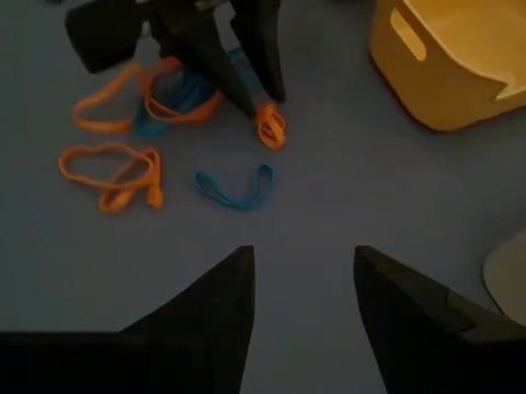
1. please estimate depth for the yellow bin seen at x=475, y=56
[inches] Number only.
13.2
2. Which way should the end effector shift to line up with the yellow bin seen at x=475, y=56, left or right?
right
